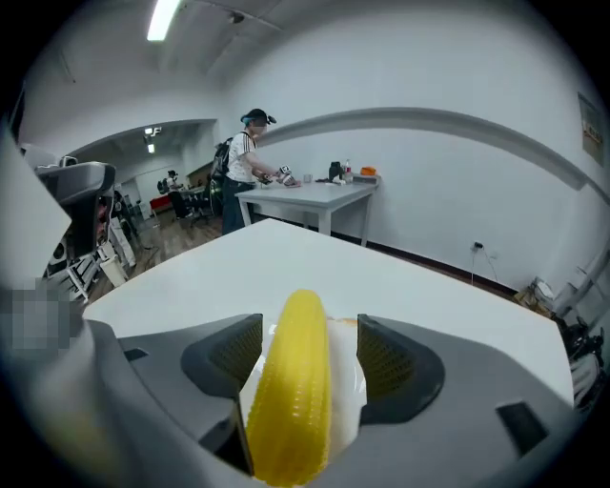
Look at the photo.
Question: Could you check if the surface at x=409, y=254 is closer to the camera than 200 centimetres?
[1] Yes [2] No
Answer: 1

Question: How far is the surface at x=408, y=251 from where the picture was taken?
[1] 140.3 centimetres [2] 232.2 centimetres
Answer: 1

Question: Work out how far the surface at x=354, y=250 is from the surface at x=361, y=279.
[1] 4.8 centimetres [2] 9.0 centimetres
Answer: 2

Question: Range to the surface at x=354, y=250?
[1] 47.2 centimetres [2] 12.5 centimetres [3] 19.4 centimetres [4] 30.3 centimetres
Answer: 4

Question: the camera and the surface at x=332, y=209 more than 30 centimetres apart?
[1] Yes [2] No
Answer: 1

